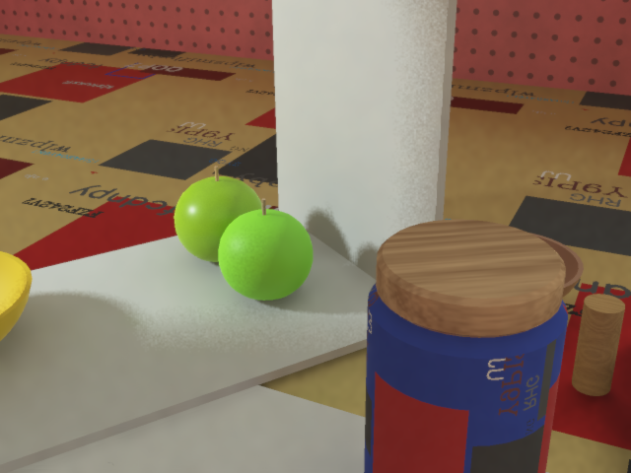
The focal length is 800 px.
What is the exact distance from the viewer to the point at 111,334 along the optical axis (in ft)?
1.55

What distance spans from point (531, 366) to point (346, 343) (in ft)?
0.66

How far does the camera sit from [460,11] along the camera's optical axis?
1.00 m

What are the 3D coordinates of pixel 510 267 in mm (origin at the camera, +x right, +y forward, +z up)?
(68, 277, -11)

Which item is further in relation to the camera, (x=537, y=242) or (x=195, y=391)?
(x=195, y=391)

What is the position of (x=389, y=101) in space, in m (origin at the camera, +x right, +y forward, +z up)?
(0.044, 0.469, 0.079)

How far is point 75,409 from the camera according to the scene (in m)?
0.41

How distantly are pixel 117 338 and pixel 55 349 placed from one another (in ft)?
0.12

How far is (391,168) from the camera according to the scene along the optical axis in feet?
1.58

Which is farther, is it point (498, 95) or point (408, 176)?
point (498, 95)

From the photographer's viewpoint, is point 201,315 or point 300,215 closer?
point 201,315

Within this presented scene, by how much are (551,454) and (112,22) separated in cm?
104.4

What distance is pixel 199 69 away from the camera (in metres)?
1.09

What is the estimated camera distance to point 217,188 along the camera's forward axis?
529 mm

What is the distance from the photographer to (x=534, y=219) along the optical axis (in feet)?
2.07

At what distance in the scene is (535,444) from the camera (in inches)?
11.37

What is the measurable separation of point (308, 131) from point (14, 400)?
266 mm
